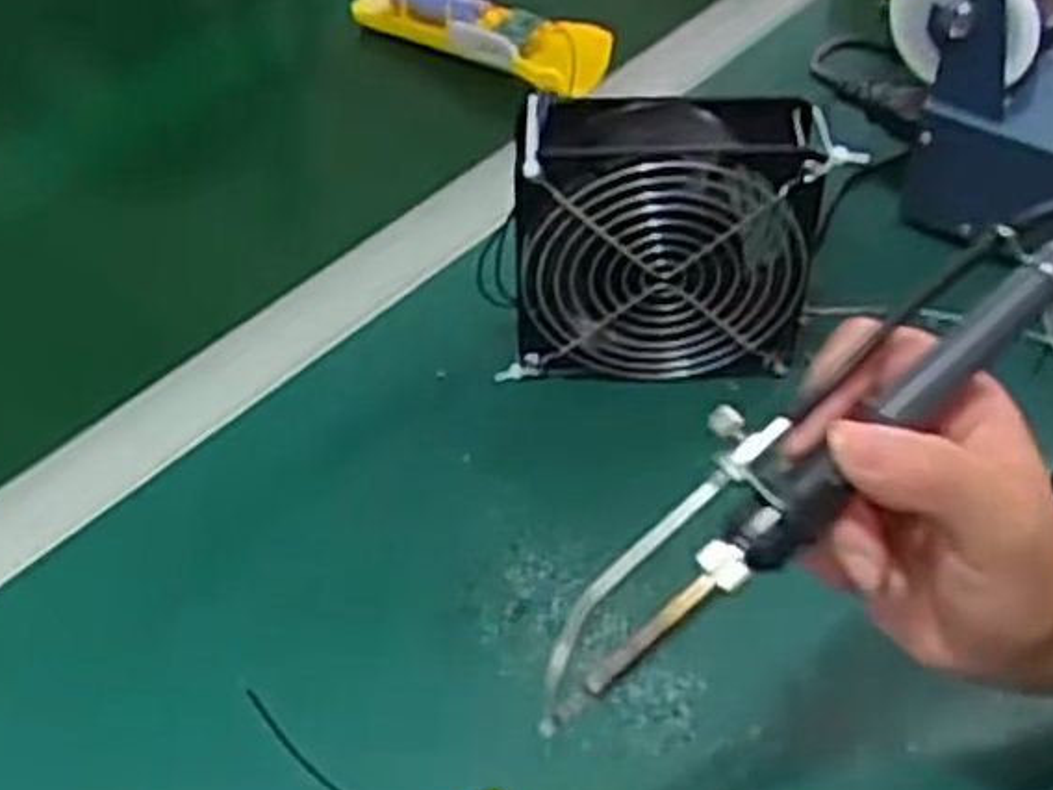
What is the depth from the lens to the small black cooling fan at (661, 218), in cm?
54.5
